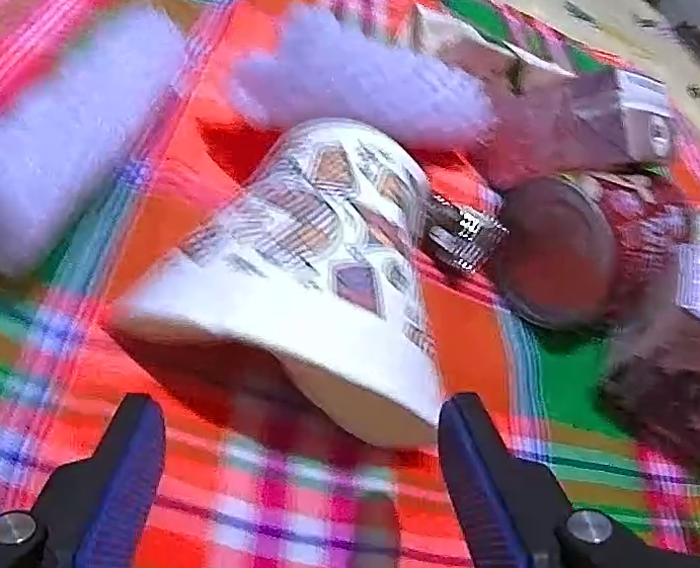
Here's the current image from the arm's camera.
Prompt: Which of the surface at (179, 482) or the surface at (564, 250) is the shorter distance from the camera?
Response: The surface at (179, 482).

Prompt: How far is the surface at (182, 203) from me, looking through this camera? I need it in inches.
Response: 7.4 inches.

Prompt: Depth check: is the surface at (589, 11) in front of the surface at (530, 257) from the camera's point of view? (yes/no)
Response: No.

Prompt: What distance separates the surface at (545, 347) from the camera? I need it in inches.
Response: 8.3 inches.

Prompt: Depth of the surface at (221, 189) from the viewer? I need it in inches.
Response: 7.9 inches.

Prompt: The surface at (589, 11) from the surface at (182, 203), distance? I need it in inches.
Response: 40.8 inches.

